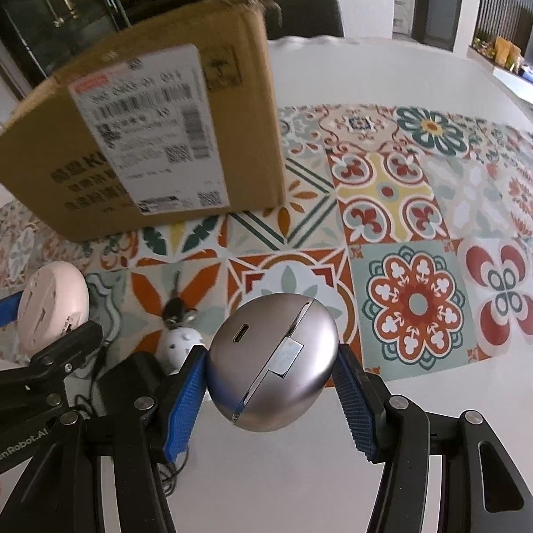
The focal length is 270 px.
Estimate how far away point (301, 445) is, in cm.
15.0
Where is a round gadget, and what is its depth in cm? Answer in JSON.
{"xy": [53, 306], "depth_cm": 11.8}
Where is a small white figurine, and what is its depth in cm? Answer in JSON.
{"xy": [175, 344], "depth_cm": 15.7}
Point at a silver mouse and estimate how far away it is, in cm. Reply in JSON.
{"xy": [272, 355], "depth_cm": 9.5}
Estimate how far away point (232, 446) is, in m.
0.15
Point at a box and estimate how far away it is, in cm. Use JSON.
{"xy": [82, 152], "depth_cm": 12.9}
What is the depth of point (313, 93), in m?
0.28
